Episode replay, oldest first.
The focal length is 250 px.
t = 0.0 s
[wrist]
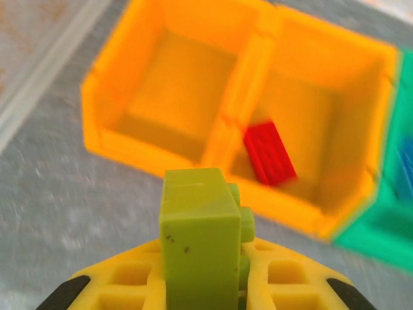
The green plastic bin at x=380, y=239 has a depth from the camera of 22 centimetres.
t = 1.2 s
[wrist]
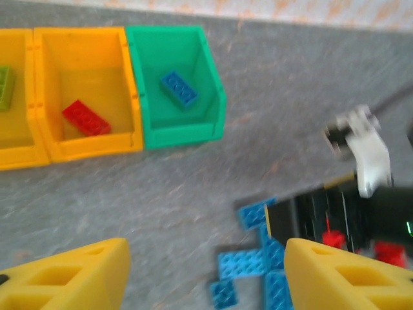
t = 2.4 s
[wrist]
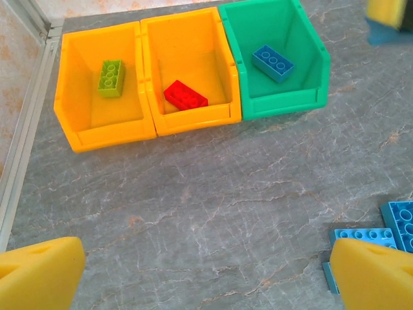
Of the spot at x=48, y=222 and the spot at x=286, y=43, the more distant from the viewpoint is the spot at x=286, y=43.
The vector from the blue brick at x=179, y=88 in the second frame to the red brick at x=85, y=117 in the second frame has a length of 15 centimetres.
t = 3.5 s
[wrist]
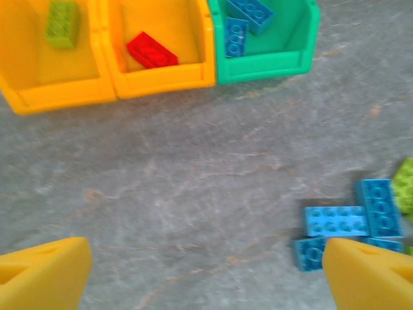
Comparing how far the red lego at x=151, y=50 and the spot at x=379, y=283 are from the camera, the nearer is the spot at x=379, y=283.
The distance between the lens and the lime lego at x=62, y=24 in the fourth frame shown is 34 centimetres.
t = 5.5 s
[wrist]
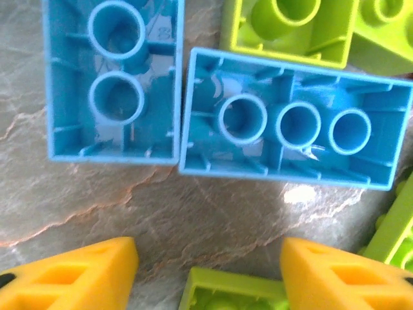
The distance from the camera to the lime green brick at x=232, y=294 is 9 centimetres.
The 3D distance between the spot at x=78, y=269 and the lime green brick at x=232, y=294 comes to 5 centimetres.
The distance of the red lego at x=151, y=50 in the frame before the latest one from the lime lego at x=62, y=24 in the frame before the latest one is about 13 centimetres.
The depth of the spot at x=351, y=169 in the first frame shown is 22 centimetres.
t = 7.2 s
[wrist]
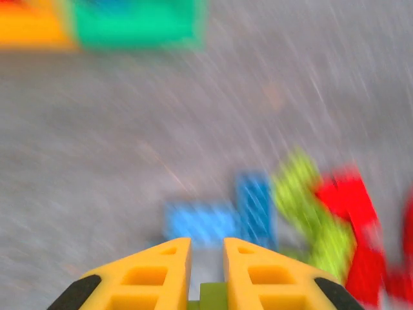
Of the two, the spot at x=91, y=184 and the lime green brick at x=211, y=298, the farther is the spot at x=91, y=184.
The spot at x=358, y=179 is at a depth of 27 centimetres.
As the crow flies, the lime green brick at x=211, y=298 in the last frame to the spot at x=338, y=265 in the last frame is 22 centimetres.
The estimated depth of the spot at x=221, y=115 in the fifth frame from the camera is 7 centimetres.
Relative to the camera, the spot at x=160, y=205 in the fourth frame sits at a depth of 30 centimetres.
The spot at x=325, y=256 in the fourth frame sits 9 centimetres from the camera.
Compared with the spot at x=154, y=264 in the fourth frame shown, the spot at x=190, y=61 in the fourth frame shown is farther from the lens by 7 centimetres.
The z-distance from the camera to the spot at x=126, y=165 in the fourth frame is 31 centimetres.
